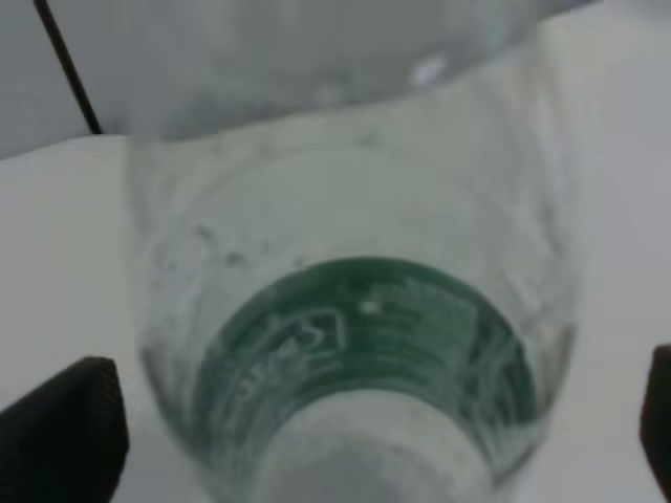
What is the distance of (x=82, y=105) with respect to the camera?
0.258 m

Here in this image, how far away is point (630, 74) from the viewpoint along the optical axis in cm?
28.5

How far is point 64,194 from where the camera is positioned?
0.780 feet

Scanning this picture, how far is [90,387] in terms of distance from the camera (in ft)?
0.368

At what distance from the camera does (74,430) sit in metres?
0.106

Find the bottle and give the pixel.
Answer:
[358, 315]

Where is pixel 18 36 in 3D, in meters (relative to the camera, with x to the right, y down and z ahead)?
(-0.118, -0.080, 0.234)

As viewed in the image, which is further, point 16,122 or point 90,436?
point 16,122

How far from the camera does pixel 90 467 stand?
0.112 meters

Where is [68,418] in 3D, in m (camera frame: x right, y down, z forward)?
(-0.044, 0.027, 0.104)

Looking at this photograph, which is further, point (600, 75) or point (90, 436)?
point (600, 75)

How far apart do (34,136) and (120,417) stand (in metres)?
0.176

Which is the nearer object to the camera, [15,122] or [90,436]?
[90,436]

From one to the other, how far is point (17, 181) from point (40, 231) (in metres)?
0.034

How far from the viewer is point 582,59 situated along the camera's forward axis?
298 millimetres

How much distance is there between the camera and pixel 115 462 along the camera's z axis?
0.123 metres

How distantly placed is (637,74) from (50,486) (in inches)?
11.05

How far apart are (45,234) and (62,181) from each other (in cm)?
3.1
